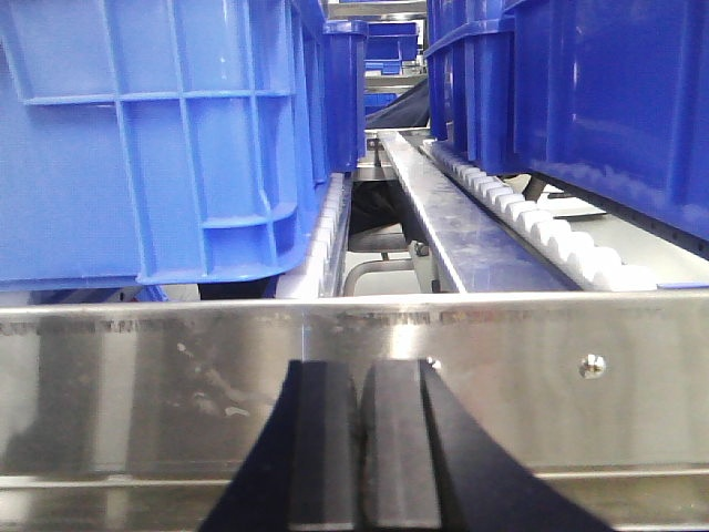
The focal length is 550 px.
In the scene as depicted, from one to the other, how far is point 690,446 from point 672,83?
0.197 metres

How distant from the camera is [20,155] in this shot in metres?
0.245

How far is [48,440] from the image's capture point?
0.206m

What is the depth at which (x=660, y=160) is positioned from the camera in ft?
1.071

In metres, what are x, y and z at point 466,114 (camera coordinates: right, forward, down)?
(0.136, 0.662, -0.162)

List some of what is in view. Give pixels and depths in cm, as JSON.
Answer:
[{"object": "steel rail", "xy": [166, 377], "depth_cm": 20.3}, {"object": "blue bin", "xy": [166, 132], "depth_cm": 23.4}]

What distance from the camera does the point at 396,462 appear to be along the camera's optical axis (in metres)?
0.081

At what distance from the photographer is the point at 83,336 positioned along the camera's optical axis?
203 millimetres

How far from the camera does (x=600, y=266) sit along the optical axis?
0.914ft

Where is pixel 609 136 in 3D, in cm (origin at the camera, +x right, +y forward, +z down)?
(18.2, 39.3, -8.0)

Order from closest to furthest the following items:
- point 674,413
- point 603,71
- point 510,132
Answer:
point 674,413 < point 603,71 < point 510,132

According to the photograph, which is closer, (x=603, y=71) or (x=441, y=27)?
(x=603, y=71)

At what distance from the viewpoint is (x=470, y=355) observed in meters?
0.203

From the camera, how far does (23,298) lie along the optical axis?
10.80 inches

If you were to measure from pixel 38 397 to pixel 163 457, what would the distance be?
52 mm

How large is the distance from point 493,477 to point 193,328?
5.93 inches

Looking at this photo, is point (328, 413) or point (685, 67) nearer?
point (328, 413)

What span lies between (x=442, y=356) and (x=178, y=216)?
5.13 inches
